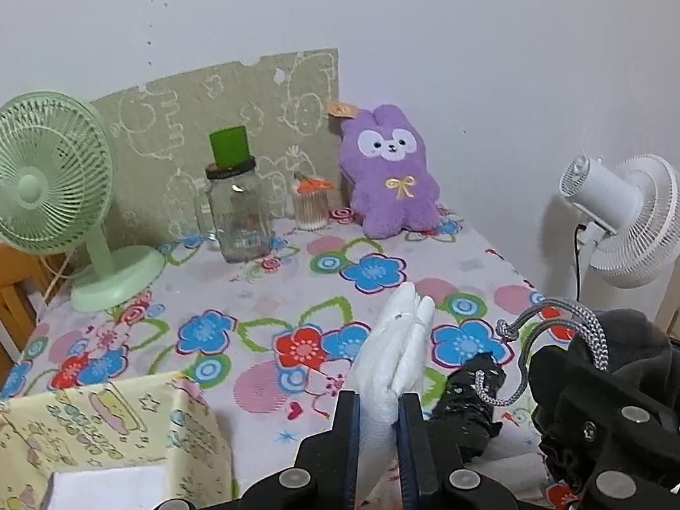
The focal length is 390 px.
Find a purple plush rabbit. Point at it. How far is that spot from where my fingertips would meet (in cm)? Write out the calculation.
Where the fingertips would meet: pixel (372, 403), depth ≈ 13.1 cm
Purple plush rabbit: pixel (395, 194), depth ≈ 54.8 cm
Ahead = object depth − fingertip depth = 54.8 − 13.1 = 41.7 cm
Right of the fingertips ≈ 3.2 cm
Down from the fingertips ≈ -18.8 cm
Distance = √(ahead² + right² + down²) = √(41.7² + 3.2² + (-18.8)²) = 45.9 cm
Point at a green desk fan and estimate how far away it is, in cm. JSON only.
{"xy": [53, 168], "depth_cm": 31.4}
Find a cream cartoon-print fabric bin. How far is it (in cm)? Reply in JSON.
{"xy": [159, 418], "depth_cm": 23.4}
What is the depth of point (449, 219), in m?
0.616
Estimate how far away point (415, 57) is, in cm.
56.8
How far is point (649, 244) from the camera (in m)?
0.574
